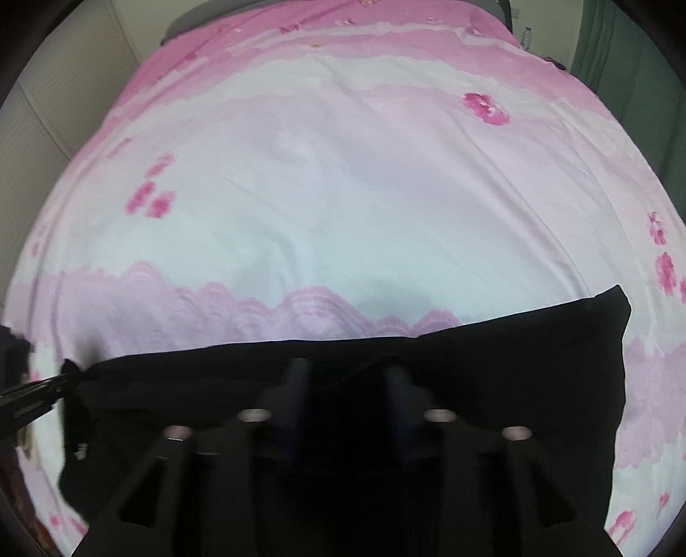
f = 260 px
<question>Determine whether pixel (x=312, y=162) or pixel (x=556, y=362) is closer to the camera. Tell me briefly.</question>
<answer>In the depth comparison of pixel (x=312, y=162) and pixel (x=556, y=362), the closer one is pixel (x=556, y=362).</answer>
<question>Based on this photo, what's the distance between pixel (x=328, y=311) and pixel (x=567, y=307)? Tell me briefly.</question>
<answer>From pixel (x=328, y=311) to pixel (x=567, y=307) it is 6.1 inches.</answer>
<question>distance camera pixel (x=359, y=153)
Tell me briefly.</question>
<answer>The camera sees pixel (x=359, y=153) at a depth of 7.6 inches.</answer>
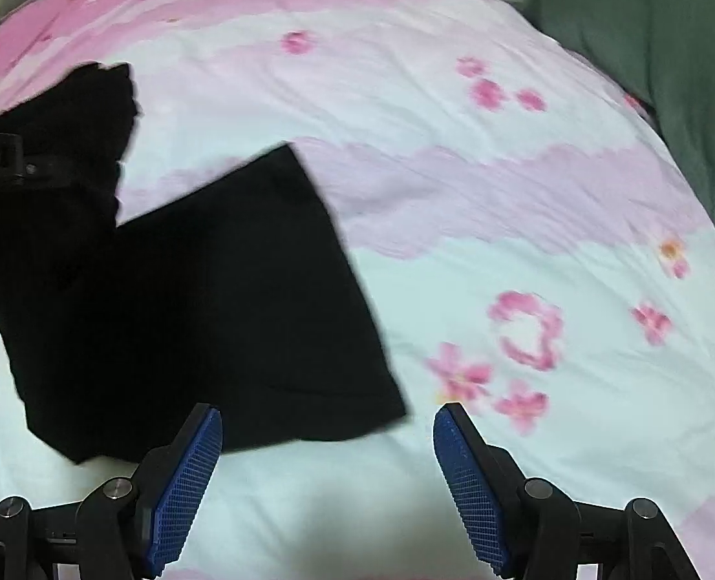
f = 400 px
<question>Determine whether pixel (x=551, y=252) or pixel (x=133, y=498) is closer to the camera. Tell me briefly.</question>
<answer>In the depth comparison of pixel (x=551, y=252) and pixel (x=133, y=498), the closer one is pixel (x=133, y=498).</answer>
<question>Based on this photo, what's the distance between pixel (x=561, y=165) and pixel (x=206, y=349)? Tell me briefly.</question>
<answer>From pixel (x=561, y=165) to pixel (x=206, y=349) it is 15.3 inches.</answer>
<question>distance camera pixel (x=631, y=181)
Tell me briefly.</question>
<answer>The camera sees pixel (x=631, y=181) at a depth of 14.2 inches.</answer>
